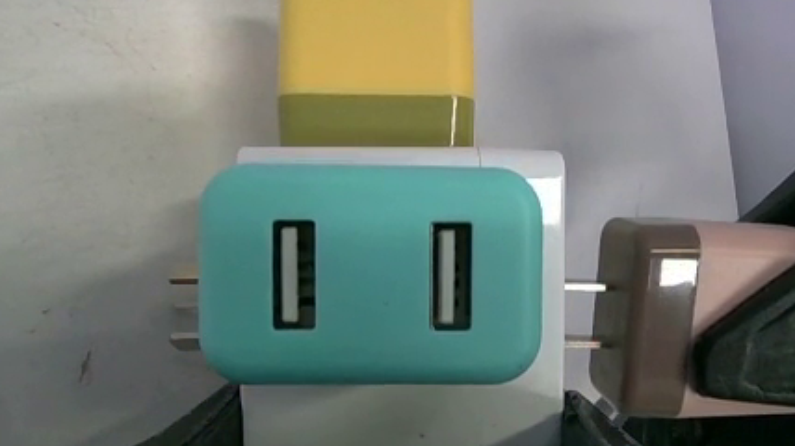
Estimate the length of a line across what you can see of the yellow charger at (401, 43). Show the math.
Actual span: about 4.0 cm
Edge pixels: (281, 43), (472, 43)
Span in pixels = 472 - 281 = 191 px
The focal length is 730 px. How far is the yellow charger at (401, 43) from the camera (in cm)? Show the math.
Depth = focal length * actual span / span in pixels = 730 * 4.0 / 191 = 15.3 cm
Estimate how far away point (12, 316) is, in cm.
13.5
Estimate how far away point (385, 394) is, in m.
0.128
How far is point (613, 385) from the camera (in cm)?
15.5
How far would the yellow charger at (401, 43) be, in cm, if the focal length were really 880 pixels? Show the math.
Depth = focal length * actual span / span in pixels = 880 * 4.0 / 191 = 18.4 cm
